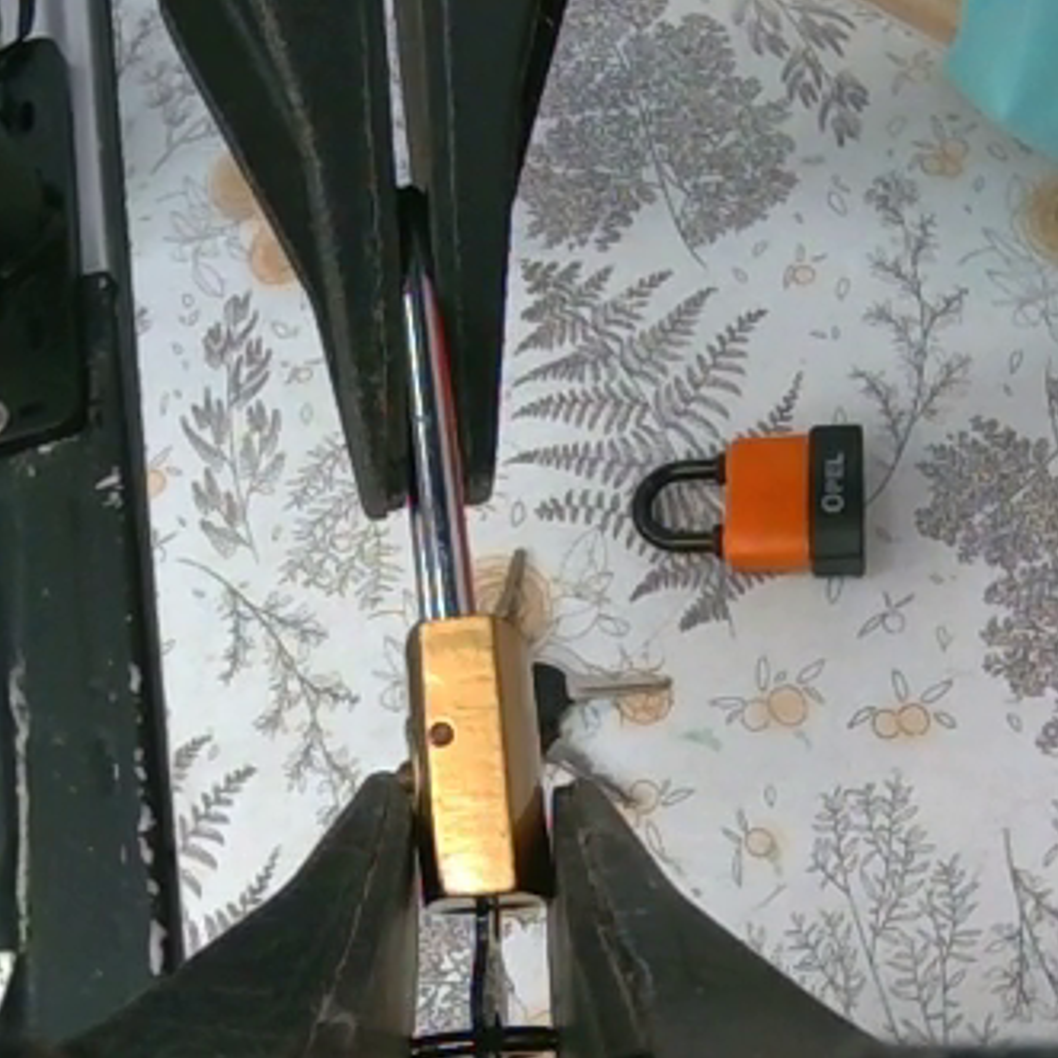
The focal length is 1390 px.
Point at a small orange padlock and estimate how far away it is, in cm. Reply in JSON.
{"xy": [797, 477], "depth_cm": 42.3}
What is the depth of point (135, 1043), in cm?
7.8
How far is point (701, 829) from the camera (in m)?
0.409
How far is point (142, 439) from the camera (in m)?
0.507
